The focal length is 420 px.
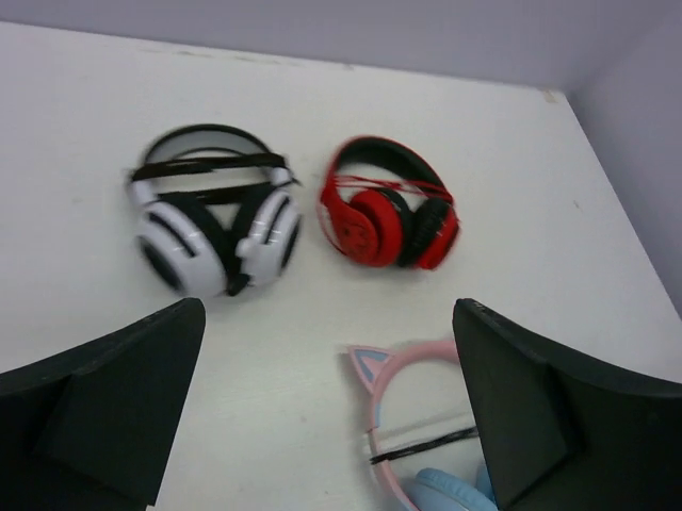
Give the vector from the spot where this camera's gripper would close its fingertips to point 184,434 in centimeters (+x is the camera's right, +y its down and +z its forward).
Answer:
(-13.0, 13.3, 20.4)

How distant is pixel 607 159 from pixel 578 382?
0.82m

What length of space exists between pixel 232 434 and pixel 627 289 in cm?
57.1

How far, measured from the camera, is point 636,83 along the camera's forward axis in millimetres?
688

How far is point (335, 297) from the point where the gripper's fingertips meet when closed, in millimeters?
302

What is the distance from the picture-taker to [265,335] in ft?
1.35

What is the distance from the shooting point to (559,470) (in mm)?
77

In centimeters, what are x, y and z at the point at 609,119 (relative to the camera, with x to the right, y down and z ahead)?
(47.2, -25.1, 73.2)

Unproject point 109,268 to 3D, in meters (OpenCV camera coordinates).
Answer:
(-0.223, 0.008, 0.392)

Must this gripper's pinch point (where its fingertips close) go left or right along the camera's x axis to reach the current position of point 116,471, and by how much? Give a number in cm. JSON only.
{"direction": "left", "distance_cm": 4.5}

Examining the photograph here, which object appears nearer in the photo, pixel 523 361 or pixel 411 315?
pixel 523 361

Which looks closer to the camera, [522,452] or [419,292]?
[522,452]

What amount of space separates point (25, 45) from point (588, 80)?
2.839 ft

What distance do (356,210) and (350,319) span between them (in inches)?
4.58

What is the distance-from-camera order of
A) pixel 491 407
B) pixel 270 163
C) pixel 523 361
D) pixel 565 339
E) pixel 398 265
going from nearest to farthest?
pixel 523 361 < pixel 491 407 < pixel 270 163 < pixel 398 265 < pixel 565 339

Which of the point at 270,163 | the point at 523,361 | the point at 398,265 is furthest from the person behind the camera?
the point at 398,265

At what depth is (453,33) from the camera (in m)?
0.61

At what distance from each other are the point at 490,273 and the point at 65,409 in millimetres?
514

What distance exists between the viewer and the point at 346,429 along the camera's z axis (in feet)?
1.30

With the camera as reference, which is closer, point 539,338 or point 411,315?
point 539,338

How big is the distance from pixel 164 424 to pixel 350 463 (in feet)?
1.01

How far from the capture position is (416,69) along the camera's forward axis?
0.66 m

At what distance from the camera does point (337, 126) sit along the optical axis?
0.56m

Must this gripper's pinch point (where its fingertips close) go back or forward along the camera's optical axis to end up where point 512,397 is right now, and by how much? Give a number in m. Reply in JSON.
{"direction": "back", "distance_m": 0.051}

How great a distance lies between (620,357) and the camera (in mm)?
539

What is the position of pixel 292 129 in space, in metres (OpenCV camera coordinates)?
(-0.066, -0.168, 0.532)

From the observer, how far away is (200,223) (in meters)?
0.34
